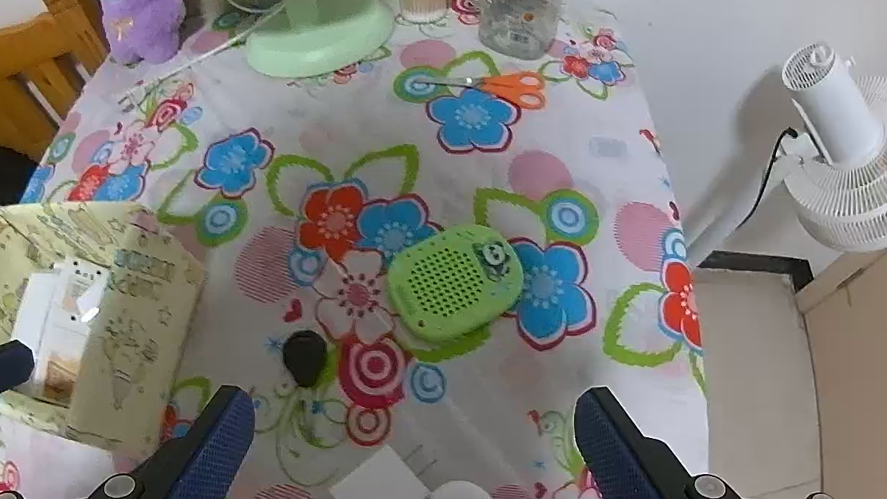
- Loading items starting from the right side of the image, is the green speaker loaded before or after the purple plush toy?
- before
- If the green speaker were nudged slightly rightward in the image, would it get farther sideways from the purple plush toy?
- yes
- Which has less clearance from the photo's top edge, the green speaker or the purple plush toy?
- the purple plush toy
